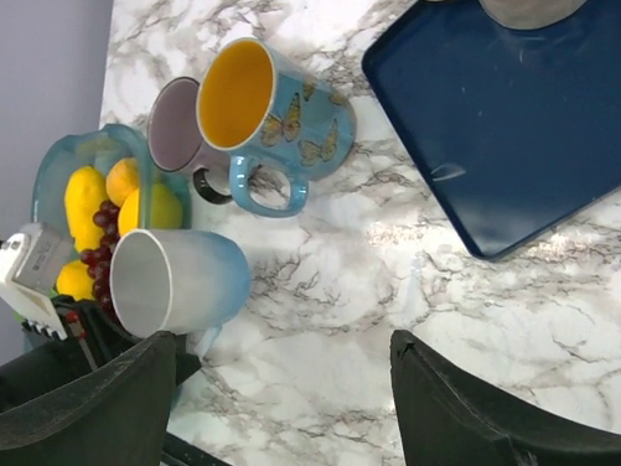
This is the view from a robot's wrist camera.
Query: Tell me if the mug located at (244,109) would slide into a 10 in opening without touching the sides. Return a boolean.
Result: True
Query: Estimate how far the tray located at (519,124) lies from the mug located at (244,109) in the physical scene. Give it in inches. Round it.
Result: They're about 9 in apart.
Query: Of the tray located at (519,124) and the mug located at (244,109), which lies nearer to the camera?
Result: The tray is nearer.
